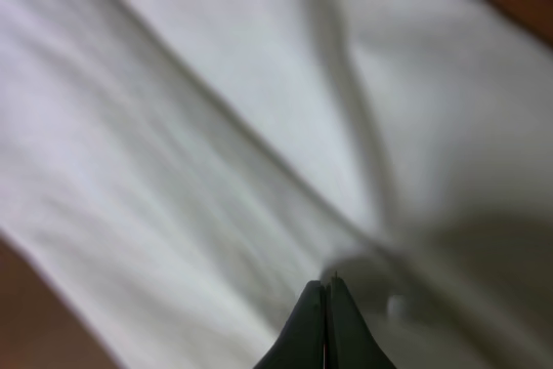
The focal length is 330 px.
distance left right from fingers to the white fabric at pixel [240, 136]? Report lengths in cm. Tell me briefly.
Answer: I'd say 2.8 cm to the left.
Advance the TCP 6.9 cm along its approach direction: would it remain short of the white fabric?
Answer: no
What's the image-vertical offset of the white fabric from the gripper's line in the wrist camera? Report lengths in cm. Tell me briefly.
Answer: Move 3.9 cm up.
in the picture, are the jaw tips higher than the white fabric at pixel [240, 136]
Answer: No.
